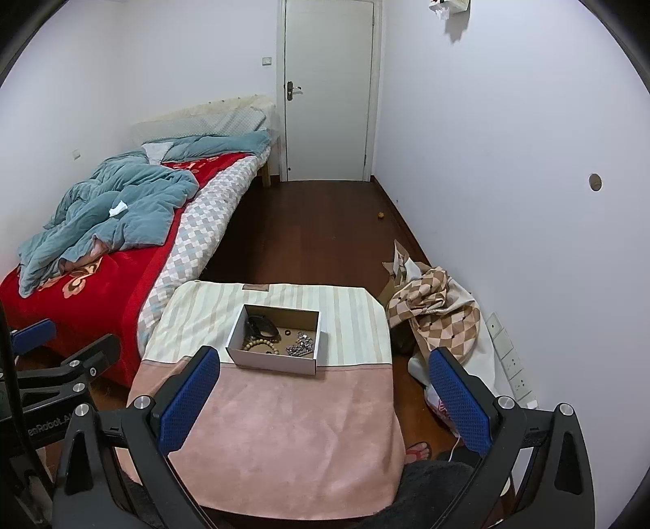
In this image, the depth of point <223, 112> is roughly 179.5 cm.
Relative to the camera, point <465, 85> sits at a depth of 72.8 cm.
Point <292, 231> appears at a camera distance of 173.2 cm.
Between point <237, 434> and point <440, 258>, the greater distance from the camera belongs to point <440, 258>.
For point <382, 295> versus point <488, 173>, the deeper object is point <382, 295>.
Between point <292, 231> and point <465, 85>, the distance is 141.6 cm.
